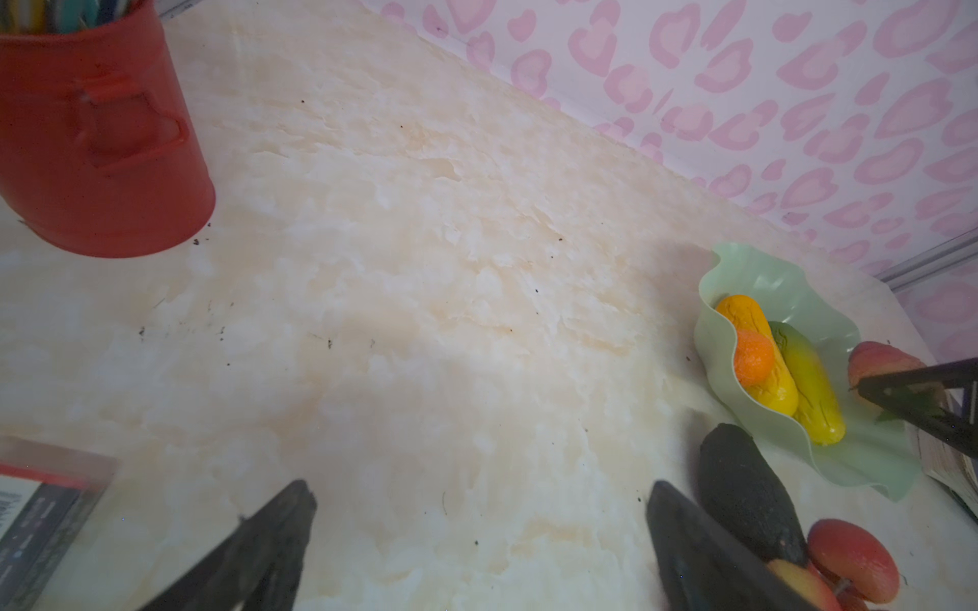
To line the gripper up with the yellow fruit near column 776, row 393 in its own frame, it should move 26.2 cm right and 11.0 cm down.
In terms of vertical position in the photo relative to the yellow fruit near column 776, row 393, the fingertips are further down.
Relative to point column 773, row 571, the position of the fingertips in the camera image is higher.
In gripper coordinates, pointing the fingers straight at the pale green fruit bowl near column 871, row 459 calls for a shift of 33.1 cm right and 14.8 cm down.
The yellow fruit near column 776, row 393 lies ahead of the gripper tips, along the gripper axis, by 16.9 cm.
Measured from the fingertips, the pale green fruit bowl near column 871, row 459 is 38.7 cm away.
